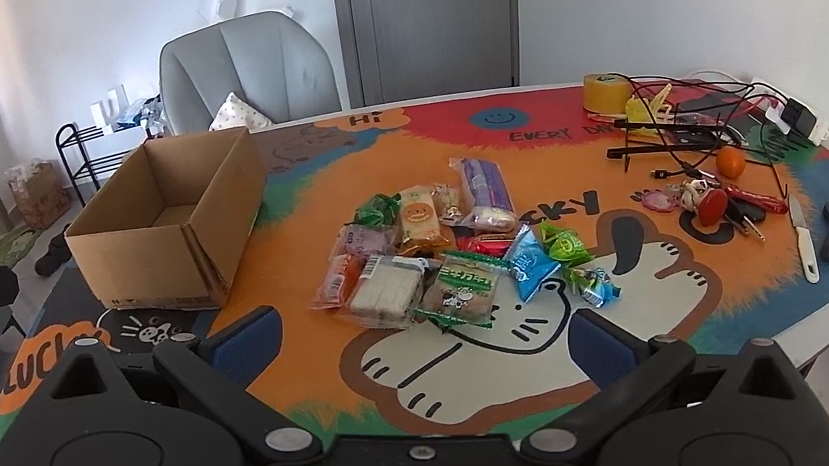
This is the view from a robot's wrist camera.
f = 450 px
For someone standing opposite the camera and facing it, is the tape roll to their right or left of the green-and-white pack near (465, 289)?
left
Suppose the green-and-white pack near (465, 289) is pushed on its left side, camera view. Does it slide toward the tape roll?
yes
Which side of the frame, right or left, holds the green candy near (566, 246)?
right
If the blue pouch near (530, 263) were put where the tape roll is and the tape roll where the blue pouch near (530, 263) is, would the tape roll be moving away from the camera?
no
